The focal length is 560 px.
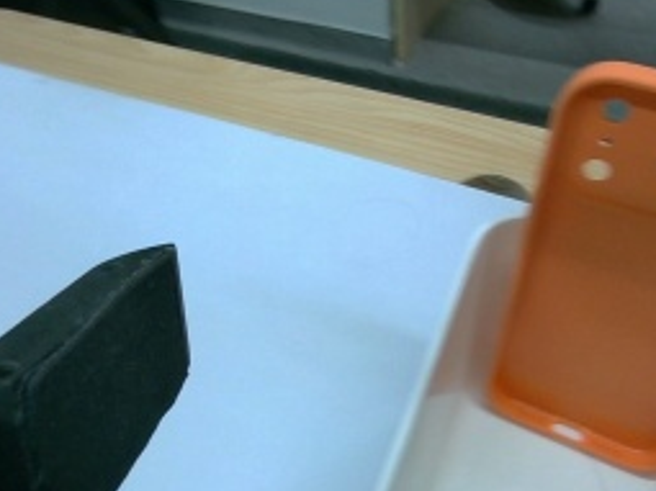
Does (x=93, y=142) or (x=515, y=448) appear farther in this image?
(x=93, y=142)

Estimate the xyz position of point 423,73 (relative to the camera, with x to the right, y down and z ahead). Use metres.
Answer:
(0.261, -0.470, 1.491)

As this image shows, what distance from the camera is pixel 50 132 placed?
1.344 feet

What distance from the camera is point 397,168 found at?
0.34m

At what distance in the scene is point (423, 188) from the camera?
1.082ft

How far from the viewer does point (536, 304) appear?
199 millimetres

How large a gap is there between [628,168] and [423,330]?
5.44 inches

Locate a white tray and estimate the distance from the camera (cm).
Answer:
(459,435), 23.0 cm

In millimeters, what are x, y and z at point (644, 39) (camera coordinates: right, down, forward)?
(899, -587, 1471)

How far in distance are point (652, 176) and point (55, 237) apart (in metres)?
0.31

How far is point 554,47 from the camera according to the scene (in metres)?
1.50

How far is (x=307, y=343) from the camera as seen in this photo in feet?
0.90

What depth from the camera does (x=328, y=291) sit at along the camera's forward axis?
29.1 centimetres

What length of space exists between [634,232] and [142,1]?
164.5 cm

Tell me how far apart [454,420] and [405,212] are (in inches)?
5.10

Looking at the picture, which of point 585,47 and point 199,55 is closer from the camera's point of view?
point 199,55

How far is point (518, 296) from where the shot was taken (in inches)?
7.81

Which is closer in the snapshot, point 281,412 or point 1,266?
point 281,412
